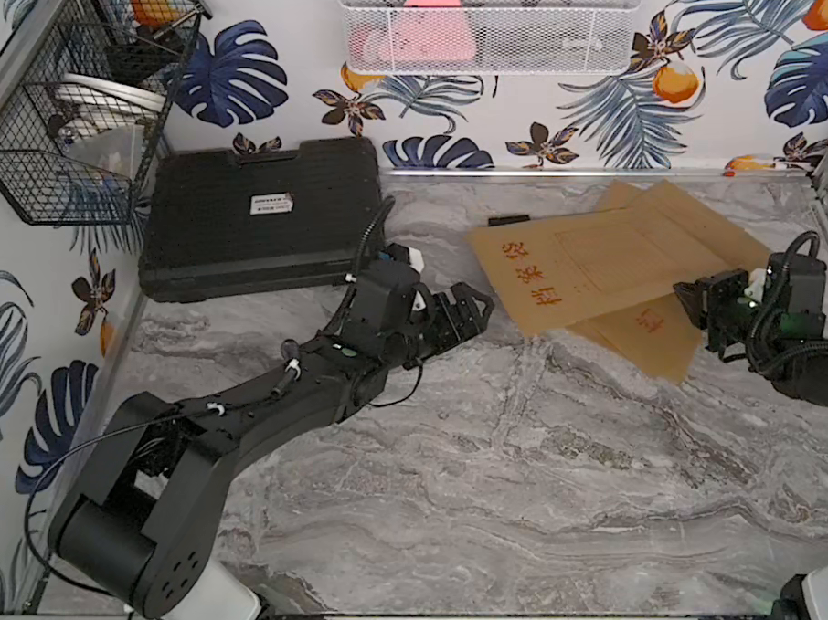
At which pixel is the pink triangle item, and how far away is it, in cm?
(433, 26), 90.7 cm
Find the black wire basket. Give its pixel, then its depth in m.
(55, 126), 0.858 m
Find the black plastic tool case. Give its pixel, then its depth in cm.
(213, 216), 114.5 cm
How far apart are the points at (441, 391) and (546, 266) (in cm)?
24.1
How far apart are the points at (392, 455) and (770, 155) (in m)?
0.88
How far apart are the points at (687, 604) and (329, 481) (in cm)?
46.3
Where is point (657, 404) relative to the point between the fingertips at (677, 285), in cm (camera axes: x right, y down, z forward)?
-3.0, 16.8, -0.5
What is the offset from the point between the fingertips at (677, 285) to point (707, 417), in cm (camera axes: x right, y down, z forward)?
3.6, 18.3, -2.1
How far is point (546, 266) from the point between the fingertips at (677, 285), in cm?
18.9
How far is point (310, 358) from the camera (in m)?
0.65
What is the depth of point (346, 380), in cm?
64.1
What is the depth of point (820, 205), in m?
1.24
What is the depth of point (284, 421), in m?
0.57
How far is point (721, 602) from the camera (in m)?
0.81
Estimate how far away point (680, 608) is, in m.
0.80
